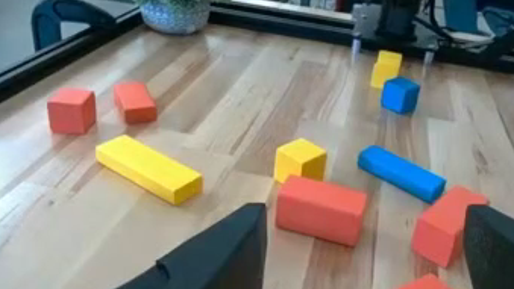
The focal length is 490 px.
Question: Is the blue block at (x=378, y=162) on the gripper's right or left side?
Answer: Right

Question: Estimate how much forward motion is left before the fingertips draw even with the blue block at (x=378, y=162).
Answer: 0.305 m

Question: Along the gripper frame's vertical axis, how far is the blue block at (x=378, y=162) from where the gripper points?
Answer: Down by 0.108 m

